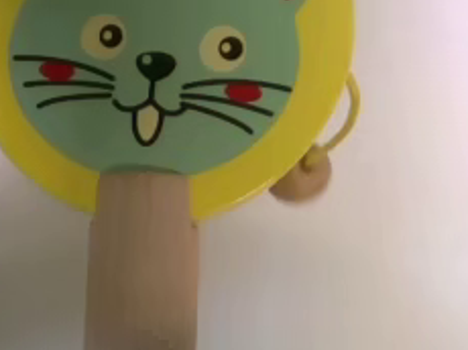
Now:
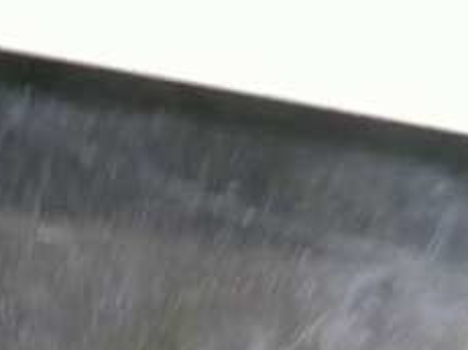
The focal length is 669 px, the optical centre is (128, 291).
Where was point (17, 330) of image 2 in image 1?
out of view
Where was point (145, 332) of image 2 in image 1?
out of view
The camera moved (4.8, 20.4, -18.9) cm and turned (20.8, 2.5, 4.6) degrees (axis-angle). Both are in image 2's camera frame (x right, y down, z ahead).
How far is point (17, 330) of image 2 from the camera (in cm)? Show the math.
Match in image 1: out of view, so can't triangulate
Depth by eye ≈ 33.5 cm
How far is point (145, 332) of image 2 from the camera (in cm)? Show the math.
Match in image 1: out of view, so can't triangulate
Depth by eye ≈ 35.1 cm
